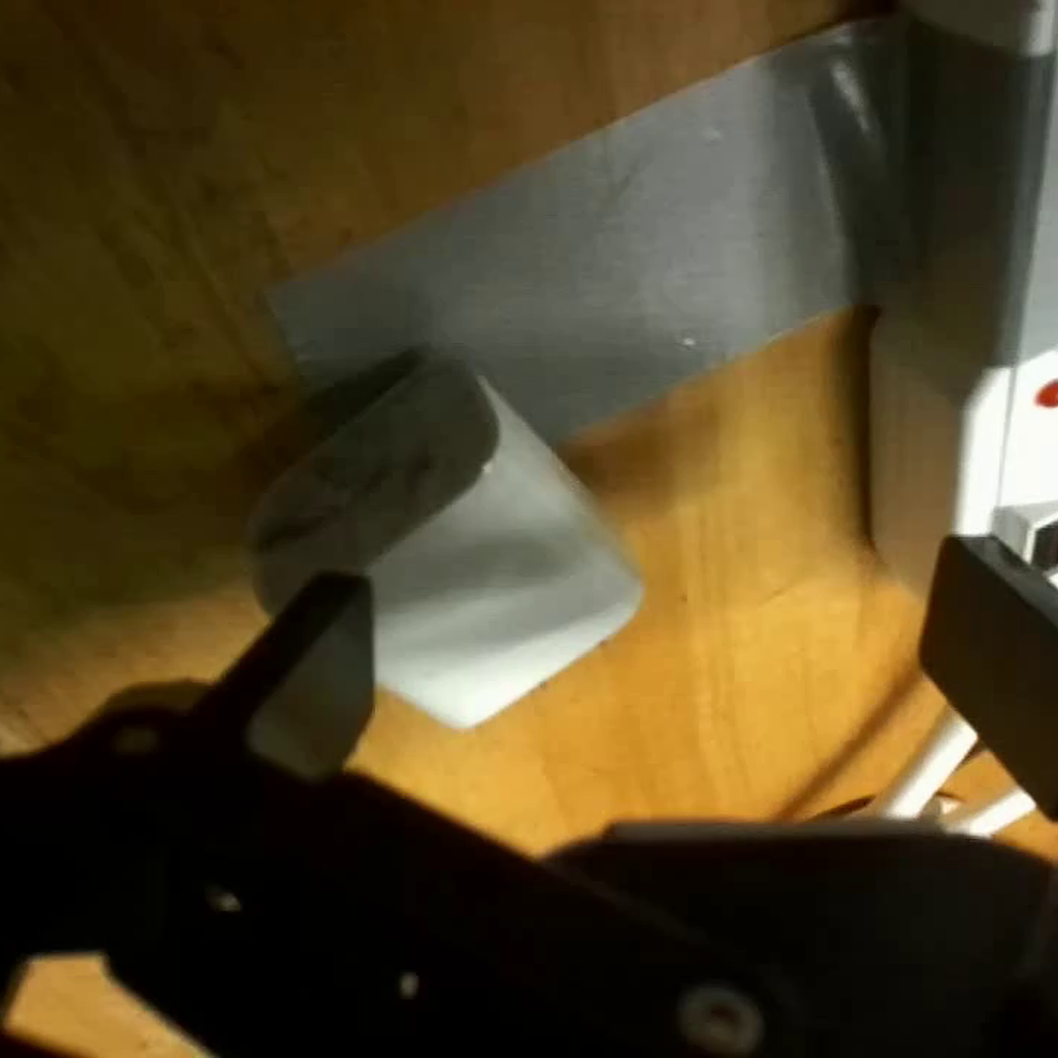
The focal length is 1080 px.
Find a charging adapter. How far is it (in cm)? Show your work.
Position in the image: (503, 581)
Edges: (326, 440), (545, 680)
Apparent size = sqrt((545 - 326)^2 + (680 - 440)^2) = 325 px
True size ≈ 4.9 cm
Distance from the camera = focal length * true size / apparent size = 1080 * 4.9 / 325 = 16.3 cm
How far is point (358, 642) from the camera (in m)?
0.140
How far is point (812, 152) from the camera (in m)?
0.160
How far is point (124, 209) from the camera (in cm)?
13.2
